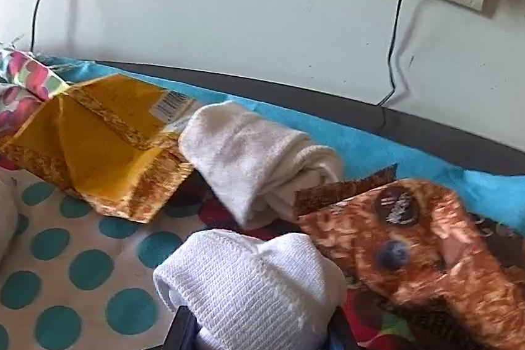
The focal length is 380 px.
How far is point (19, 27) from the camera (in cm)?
39.7
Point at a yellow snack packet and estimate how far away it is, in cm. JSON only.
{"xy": [105, 139], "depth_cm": 21.4}
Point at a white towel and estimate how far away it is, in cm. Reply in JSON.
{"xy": [253, 161], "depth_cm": 17.0}
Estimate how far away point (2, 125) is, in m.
0.278
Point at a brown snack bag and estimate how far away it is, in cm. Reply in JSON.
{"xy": [408, 239], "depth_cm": 14.1}
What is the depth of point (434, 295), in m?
0.127
